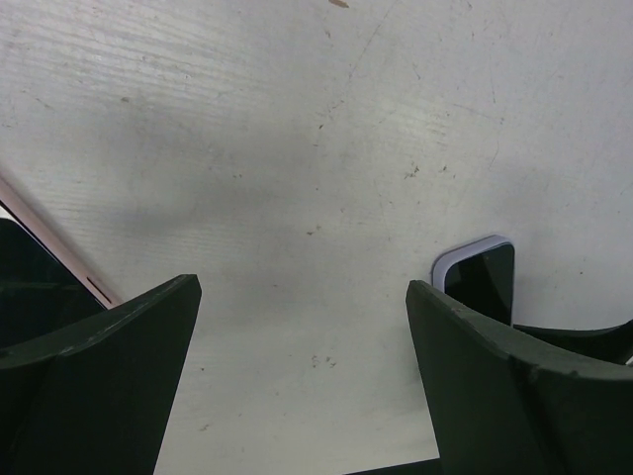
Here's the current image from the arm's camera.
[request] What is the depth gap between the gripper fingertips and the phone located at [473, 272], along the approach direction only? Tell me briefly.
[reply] Close to 0.095 meters.
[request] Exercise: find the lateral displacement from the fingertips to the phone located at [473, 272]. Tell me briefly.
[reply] I'd say 0.128 meters right.
